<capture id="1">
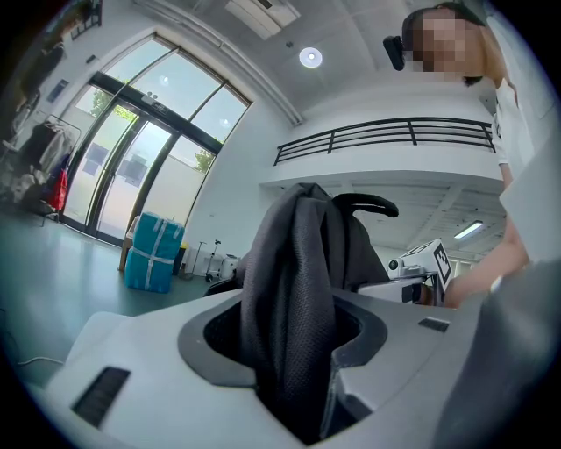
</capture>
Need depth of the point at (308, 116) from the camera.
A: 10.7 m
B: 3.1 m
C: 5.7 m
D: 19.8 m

B

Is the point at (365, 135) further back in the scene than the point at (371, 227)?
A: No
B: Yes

A

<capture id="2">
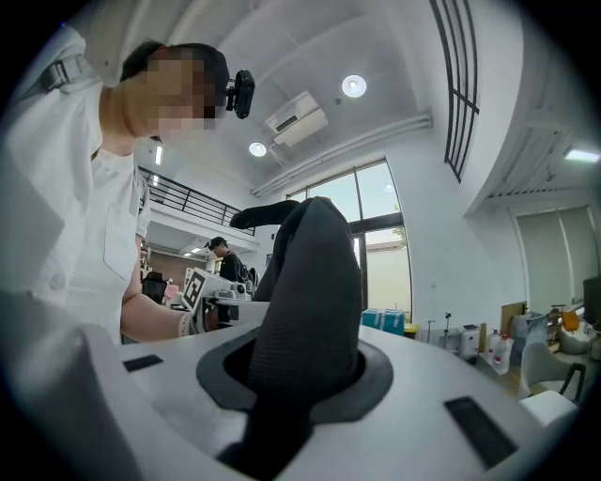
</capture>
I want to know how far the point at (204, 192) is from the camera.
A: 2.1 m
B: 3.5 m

B

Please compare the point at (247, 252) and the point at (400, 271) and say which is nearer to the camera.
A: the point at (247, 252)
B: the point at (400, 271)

B

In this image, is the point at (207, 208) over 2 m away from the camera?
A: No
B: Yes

B

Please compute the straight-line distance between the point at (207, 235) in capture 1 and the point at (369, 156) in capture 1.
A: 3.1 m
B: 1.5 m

A

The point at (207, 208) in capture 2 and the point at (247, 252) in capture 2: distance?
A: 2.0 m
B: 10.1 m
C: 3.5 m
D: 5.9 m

A

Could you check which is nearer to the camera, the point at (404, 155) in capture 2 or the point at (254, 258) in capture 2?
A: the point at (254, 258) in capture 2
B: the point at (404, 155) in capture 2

B

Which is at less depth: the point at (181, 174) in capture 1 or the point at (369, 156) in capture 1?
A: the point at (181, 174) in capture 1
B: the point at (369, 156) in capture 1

B

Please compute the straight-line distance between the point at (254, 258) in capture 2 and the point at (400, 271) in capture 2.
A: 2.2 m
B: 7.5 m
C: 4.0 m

C

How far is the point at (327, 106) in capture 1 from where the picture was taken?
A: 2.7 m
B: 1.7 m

A

